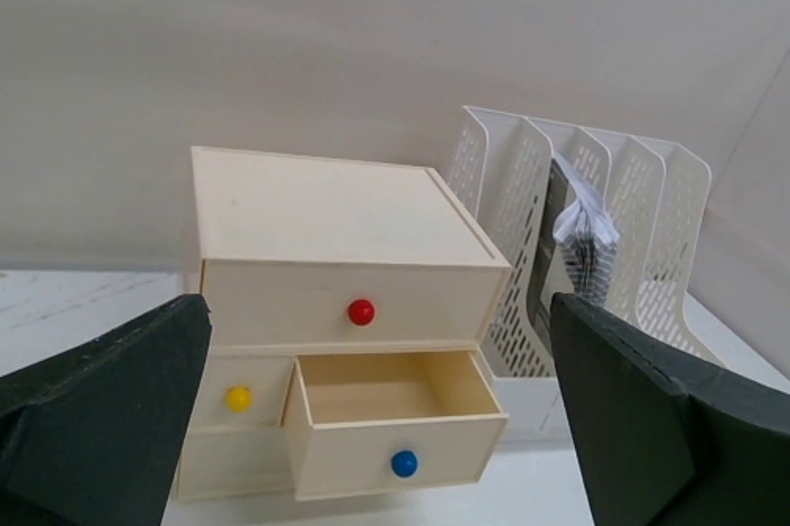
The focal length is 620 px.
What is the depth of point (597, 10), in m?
0.775
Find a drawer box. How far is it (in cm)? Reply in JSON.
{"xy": [379, 423], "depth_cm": 41.7}
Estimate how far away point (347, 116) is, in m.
0.747
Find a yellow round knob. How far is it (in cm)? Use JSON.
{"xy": [239, 396], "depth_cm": 44.4}
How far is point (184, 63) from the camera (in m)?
0.656
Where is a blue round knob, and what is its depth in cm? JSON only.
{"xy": [402, 462], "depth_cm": 43.3}
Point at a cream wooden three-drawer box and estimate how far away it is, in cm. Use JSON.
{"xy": [351, 281], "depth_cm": 42.7}
